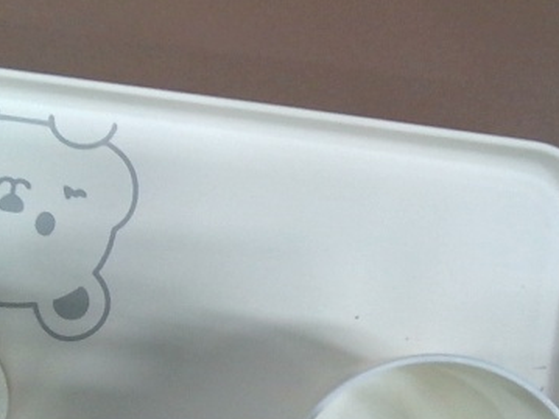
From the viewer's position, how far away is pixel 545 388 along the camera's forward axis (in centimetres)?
22.6

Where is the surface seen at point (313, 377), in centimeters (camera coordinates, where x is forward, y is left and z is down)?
(23.5, -1.4, 6.7)

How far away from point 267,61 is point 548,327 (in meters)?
0.155

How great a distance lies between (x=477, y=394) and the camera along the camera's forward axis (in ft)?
0.585

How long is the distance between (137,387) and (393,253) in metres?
0.116

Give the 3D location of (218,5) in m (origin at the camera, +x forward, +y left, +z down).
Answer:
(0.256, 0.024, -0.083)

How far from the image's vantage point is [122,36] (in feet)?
0.851

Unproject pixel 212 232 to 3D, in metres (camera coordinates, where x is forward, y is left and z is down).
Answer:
(0.245, 0.027, 0.010)

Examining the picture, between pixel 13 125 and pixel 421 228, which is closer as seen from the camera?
pixel 421 228

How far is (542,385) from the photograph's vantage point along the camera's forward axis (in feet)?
0.742

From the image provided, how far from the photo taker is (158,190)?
0.817 ft

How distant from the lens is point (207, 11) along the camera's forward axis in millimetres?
256

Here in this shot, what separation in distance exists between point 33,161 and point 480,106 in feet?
0.600

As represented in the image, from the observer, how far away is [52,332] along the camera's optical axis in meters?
0.248

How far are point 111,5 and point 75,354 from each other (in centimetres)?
14.4

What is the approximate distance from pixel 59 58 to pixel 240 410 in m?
0.162

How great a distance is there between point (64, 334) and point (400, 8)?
19.0 cm

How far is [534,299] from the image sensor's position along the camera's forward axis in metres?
0.229

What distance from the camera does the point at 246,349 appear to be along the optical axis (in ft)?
0.784
